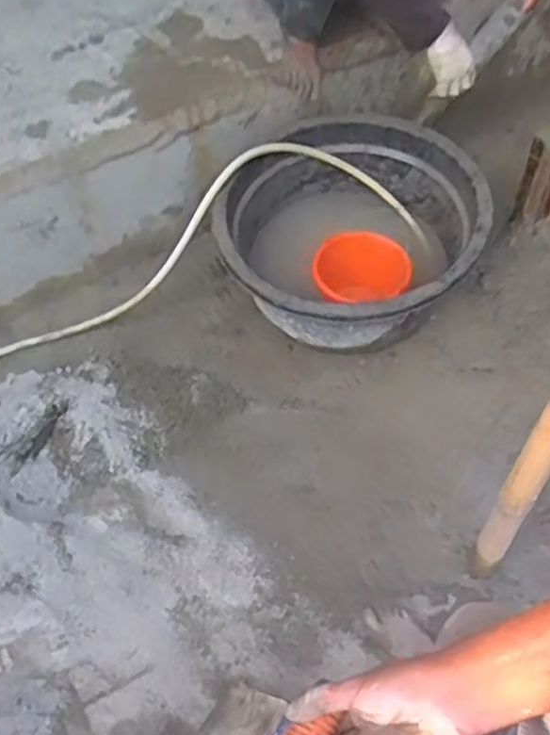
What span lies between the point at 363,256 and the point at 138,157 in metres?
0.610

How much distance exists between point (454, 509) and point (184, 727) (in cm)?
77.8

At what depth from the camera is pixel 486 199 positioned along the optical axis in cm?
171.1

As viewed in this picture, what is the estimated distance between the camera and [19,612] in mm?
1478

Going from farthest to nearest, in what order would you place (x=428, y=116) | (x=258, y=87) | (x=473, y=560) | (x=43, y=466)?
(x=428, y=116) > (x=258, y=87) > (x=43, y=466) > (x=473, y=560)

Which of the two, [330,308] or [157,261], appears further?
[157,261]

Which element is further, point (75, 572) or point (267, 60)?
point (267, 60)

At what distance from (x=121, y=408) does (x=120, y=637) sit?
55.1cm

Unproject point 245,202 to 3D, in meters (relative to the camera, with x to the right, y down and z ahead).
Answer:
(-0.080, -0.431, 1.944)

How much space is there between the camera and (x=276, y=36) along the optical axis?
186.7cm

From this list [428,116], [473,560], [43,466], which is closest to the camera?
[473,560]

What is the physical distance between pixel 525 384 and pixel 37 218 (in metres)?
1.280

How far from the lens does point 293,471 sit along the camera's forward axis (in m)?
1.653

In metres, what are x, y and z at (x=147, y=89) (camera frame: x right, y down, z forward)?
(-0.311, -0.659, 1.806)

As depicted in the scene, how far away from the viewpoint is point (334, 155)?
76.87 inches

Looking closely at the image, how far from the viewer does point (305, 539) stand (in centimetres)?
155.9

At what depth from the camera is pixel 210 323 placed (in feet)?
6.511

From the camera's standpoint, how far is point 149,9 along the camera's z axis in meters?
1.945

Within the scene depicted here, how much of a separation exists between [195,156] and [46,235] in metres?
0.429

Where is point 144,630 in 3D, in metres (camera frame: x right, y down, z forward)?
(-0.292, 0.586, 1.455)

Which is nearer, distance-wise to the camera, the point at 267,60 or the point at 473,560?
the point at 473,560

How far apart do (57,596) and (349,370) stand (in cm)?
90.6

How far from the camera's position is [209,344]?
190.4 cm
